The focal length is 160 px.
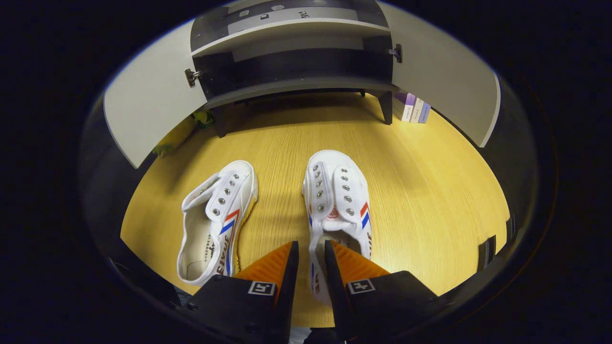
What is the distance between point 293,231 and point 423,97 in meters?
0.33

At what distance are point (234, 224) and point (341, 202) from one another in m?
0.14

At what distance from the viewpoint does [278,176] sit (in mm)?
263

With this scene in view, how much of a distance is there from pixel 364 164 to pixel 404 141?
0.476 feet

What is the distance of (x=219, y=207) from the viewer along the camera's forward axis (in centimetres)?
16.2

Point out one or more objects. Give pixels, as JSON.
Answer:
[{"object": "open shoe cabinet", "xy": [287, 52]}]

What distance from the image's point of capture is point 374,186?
229 mm

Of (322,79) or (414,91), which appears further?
(322,79)

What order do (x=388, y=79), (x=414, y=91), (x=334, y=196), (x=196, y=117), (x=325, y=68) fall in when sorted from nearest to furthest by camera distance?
(x=334, y=196), (x=414, y=91), (x=388, y=79), (x=325, y=68), (x=196, y=117)

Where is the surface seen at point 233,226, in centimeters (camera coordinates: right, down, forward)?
(-9.4, 7.3, 17.1)

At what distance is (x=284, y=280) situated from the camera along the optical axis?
8.0 cm

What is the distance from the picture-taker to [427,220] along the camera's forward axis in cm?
17.5

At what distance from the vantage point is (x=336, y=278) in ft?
0.26

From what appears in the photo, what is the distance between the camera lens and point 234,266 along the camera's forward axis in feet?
0.48

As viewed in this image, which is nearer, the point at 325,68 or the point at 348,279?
the point at 348,279

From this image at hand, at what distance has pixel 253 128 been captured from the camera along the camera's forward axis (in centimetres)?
38.4

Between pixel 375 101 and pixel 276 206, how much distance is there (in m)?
0.51

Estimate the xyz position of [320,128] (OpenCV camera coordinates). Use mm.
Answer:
(32, -128, 348)
